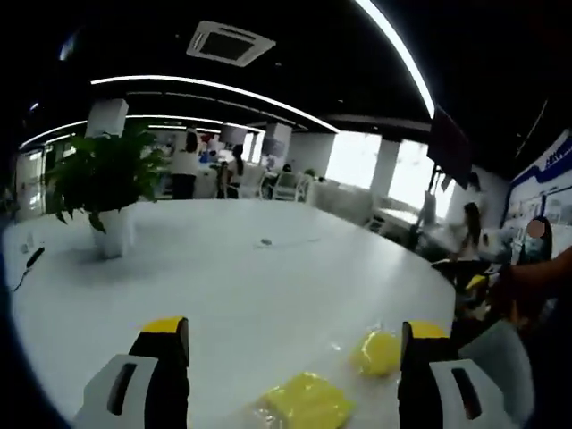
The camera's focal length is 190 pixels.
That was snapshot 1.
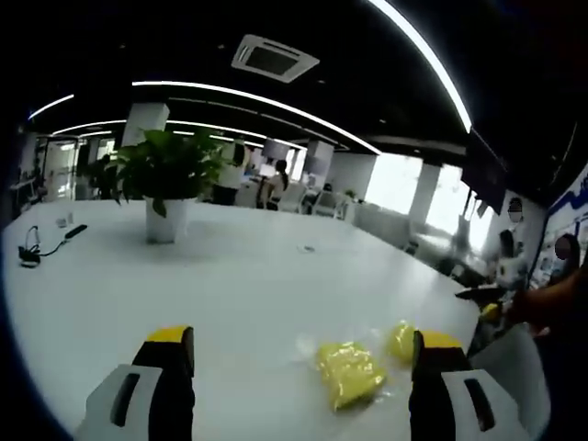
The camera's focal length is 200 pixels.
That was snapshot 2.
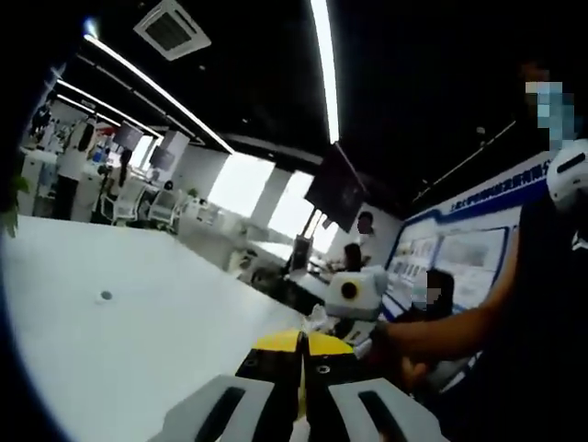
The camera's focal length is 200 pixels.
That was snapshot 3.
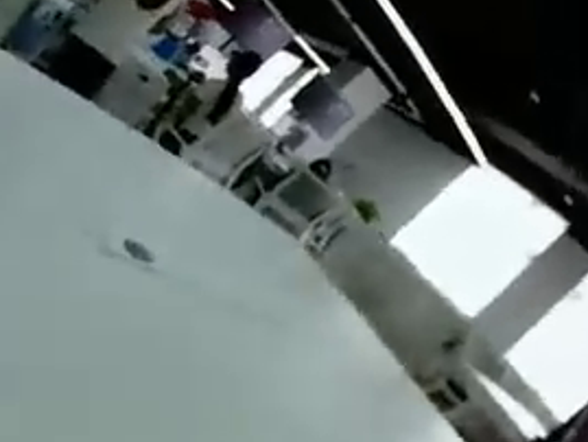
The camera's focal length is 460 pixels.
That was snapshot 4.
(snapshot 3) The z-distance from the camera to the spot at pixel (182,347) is 0.34m.
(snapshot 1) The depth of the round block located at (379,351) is 0.22m.
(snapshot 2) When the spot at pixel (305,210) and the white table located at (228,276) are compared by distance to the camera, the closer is the white table located at (228,276).
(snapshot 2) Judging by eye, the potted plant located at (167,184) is 0.37m from the camera.
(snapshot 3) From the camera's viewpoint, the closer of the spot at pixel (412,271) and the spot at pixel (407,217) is the spot at pixel (412,271).
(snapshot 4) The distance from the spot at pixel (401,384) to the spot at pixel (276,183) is 2.74m.
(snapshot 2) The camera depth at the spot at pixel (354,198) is 4.94m.
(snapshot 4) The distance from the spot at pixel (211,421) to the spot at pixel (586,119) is 4.07m.
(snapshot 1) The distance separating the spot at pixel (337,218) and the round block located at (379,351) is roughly 1.01m.
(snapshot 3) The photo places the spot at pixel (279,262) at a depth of 2.29m.
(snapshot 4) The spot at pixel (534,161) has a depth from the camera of 4.35m.
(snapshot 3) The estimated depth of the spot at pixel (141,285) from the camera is 0.45m.
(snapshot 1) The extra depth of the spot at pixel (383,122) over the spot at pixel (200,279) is 3.18m.
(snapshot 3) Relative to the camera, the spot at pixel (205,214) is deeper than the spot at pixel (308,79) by 1.98m.
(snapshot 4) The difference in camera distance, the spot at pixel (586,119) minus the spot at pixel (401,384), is 2.53m.
